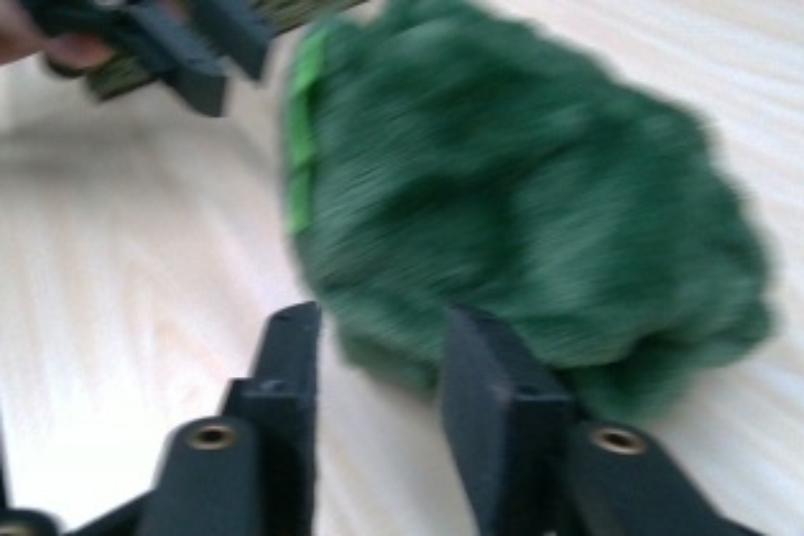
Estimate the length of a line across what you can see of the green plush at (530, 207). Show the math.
Actual span ≈ 13.0 cm
Endpoints: (288, 173), (755, 240)
Span in the image = √((755 - 288)² + (240 - 173)²) = 472 px
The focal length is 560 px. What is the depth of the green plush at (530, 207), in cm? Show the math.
Depth = focal length × actual span / span in the image = 560 × 13.0 / 472 = 15.4 cm
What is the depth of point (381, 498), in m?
0.17
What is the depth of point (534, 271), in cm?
13.5
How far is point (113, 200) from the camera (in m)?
0.28
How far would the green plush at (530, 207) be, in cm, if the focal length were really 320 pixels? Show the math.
Depth = focal length × actual span / span in the image = 320 × 13.0 / 472 = 8.8 cm
